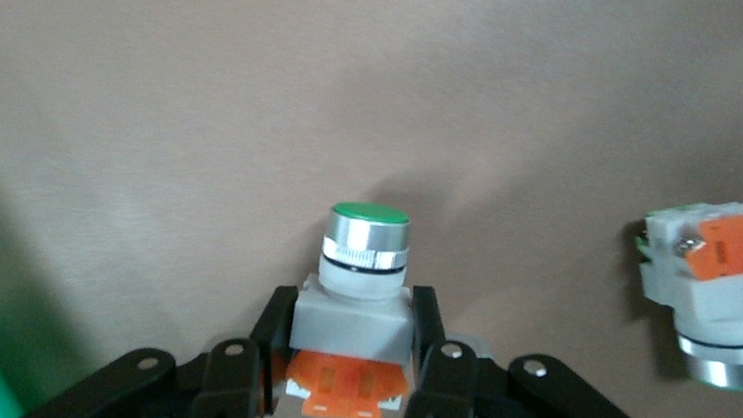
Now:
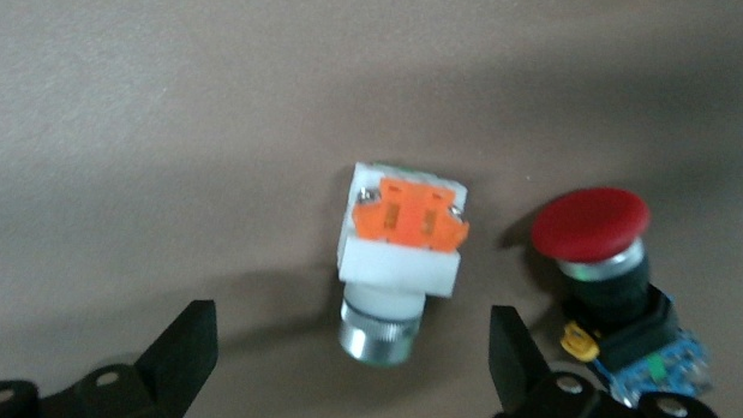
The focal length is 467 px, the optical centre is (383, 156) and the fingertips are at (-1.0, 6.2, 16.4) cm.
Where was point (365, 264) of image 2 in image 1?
[714, 301]
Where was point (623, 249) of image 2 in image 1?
out of view
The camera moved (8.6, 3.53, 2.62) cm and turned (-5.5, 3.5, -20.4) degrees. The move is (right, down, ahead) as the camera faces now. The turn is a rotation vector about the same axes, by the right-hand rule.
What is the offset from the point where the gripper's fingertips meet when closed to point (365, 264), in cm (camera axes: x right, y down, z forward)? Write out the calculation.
Same point in image 1: (714, 301)
Lens distortion: small
With the camera's turn undone = (714, 301) rotated by (5.5, -3.5, 20.4) degrees = (605, 343)
Disparity in x = 605 − 365 = 240 px
Pixels from centre = 605 − 383 = 222 px
Depth = (focal length × move right − pixels from centre × move ahead) / disparity = (467 × 8.6 − 222 × 2.62) / 240 = (4016.2 − 581.64) / 240 = 3434.56 / 240 = 14.3 cm
Right of the camera = (x − centre x) × depth / focal length = (365 − 383) × 14.3 / 467 = -0.6 cm
Down from the camera = (y − centre y) × depth / focal length = (264 − 156) × 14.3 / 467 = 3.3 cm
Offset = (right, down, depth) − fingertips = (-0.6, 3.3, 14.3) − (-1.0, 6.2, 16.4) = (0.4, -2.9, -2.1) cm
Between the fingers? no
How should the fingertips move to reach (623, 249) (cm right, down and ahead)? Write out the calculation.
Same point in image 1: out of view, so can't triangulate
Depth by eye ≈ 14.7 cm
Right of the camera = (x − centre x) × depth / focal length = (623 − 383) × 14.7 / 467 = 7.6 cm
Down from the camera = (y − centre y) × depth / focal length = (249 − 156) × 14.7 / 467 = 2.9 cm
Offset = (right, down, depth) − fingertips = (7.6, 2.9, 14.7) − (-1.0, 6.2, 16.4) = (8.6, -3.3, -1.7) cm
Between the fingers? no
